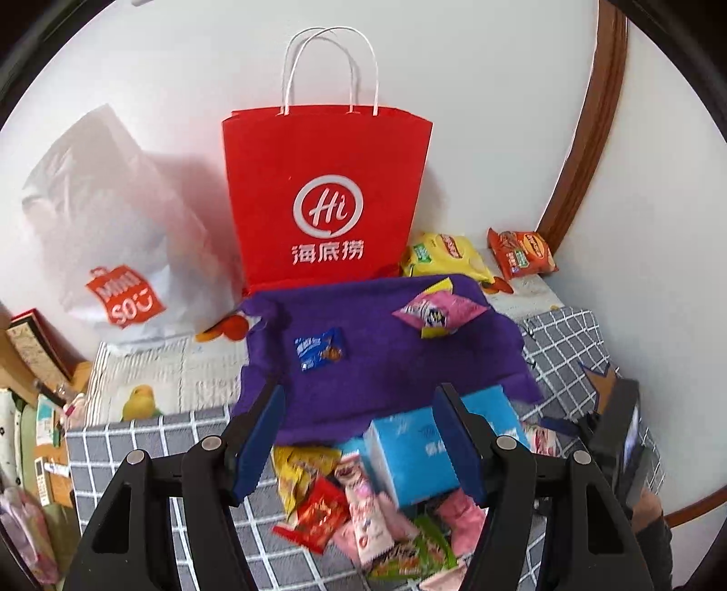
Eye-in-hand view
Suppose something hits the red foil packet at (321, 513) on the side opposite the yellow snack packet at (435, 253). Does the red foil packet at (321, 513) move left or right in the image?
Right.
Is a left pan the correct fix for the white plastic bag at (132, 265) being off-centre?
Yes.
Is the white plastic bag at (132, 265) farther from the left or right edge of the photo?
Right.
